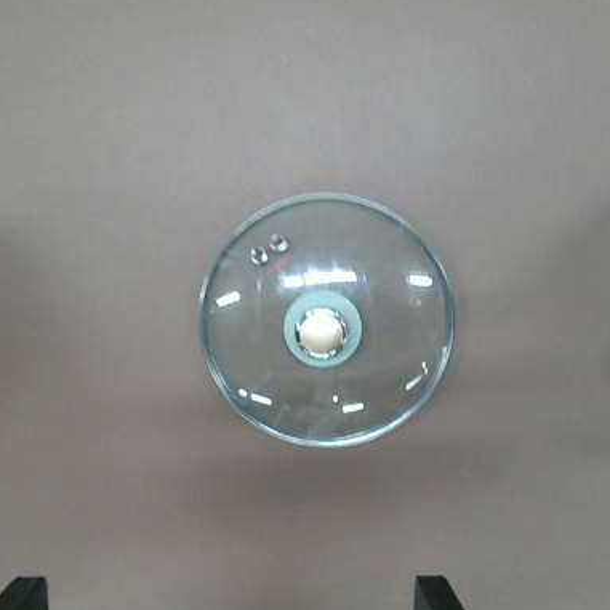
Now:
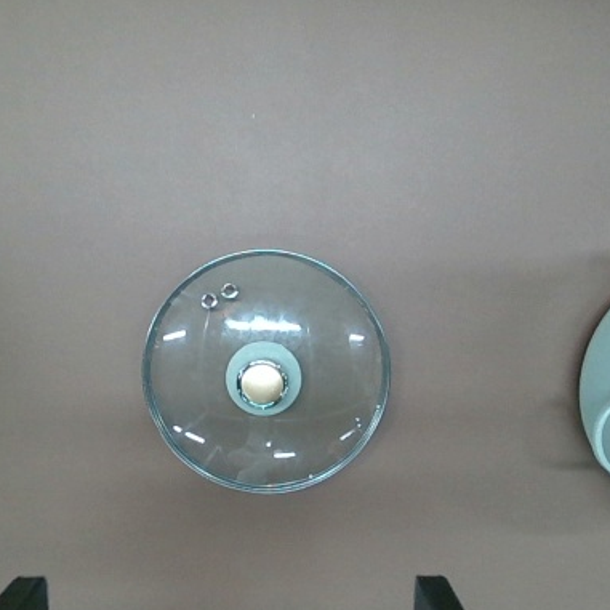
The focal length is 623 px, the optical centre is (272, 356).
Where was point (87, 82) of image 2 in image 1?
[112, 49]
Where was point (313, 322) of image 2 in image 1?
[367, 265]
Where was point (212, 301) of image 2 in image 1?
[262, 256]
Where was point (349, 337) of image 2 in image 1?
[407, 276]
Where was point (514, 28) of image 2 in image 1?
out of view
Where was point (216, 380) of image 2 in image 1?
[275, 336]
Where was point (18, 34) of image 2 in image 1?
[40, 10]
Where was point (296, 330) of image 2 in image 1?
[351, 275]
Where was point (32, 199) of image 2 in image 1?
[74, 175]
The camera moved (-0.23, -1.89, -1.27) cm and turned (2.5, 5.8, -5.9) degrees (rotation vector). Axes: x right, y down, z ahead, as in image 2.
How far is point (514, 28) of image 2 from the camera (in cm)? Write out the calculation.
In image 1: out of view, so can't triangulate
Depth: about 55.9 cm
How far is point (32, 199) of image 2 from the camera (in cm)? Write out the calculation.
In image 1: (74, 175)
Lens distortion: small
Without the rotation = (74, 175) rotated by (-2.5, -5.8, 5.9) degrees = (24, 175)
Disparity in y = 175 - 199 = -24 px
Pixels from centre = 175 - 356 = -181 px
Depth = (focal length * move down - pixels from centre * move ahead) / disparity = (623 * (-1.89) - (-181) * (-1.27)) / (-24) = (-1177.47 - 229.87) / (-24) = -1407.34 / (-24) = 58.6 cm
